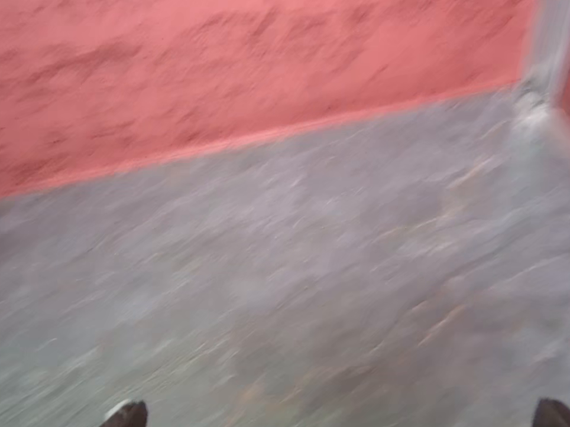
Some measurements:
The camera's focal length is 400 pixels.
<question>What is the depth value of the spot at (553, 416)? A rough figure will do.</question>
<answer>3 inches, roughly.</answer>
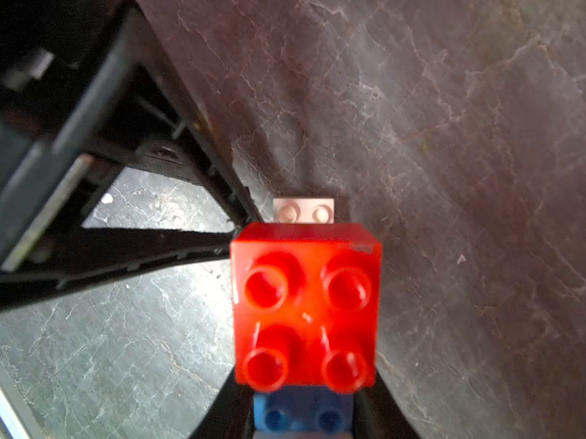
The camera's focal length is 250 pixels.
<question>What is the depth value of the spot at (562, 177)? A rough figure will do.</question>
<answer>6 inches, roughly.</answer>
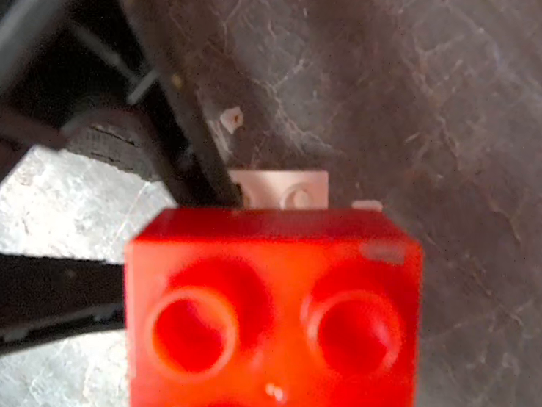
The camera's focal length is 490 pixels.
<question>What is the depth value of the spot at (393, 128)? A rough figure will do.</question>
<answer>6 inches, roughly.</answer>
